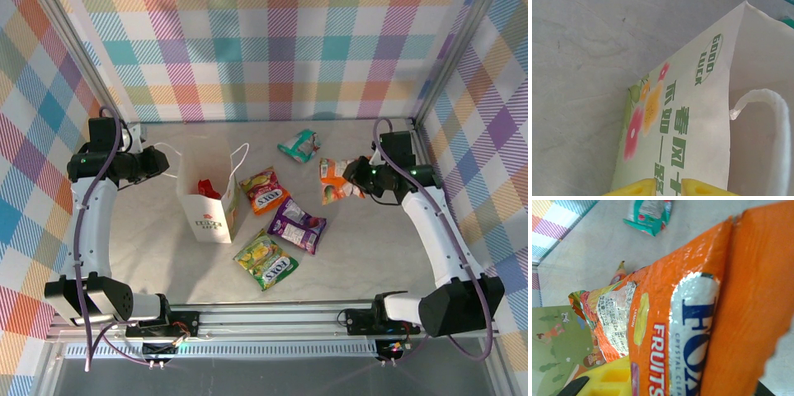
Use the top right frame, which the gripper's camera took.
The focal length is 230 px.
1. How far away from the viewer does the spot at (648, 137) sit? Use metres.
0.215 metres
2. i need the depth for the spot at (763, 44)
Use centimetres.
19.5 centimetres
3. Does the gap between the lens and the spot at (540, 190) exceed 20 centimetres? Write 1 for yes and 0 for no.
1
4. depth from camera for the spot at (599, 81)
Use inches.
14.1 inches
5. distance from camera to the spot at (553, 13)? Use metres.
0.346 metres
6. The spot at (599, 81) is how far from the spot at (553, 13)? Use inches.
4.7 inches
